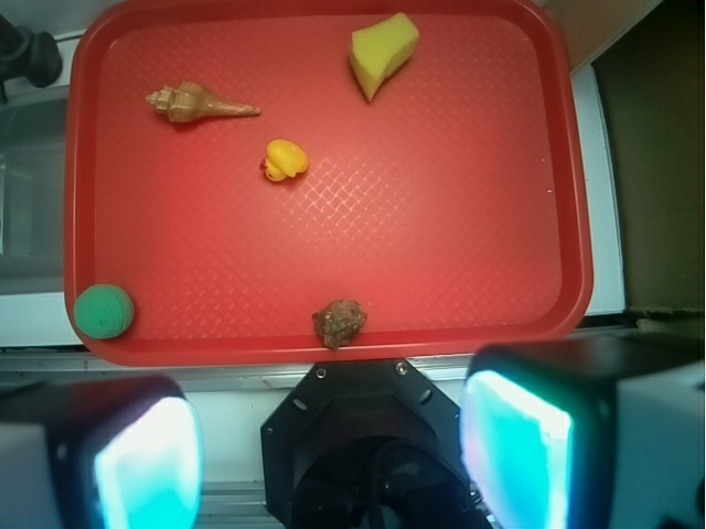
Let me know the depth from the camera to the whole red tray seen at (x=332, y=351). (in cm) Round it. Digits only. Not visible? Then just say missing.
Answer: 26
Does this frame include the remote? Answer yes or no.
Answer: No.
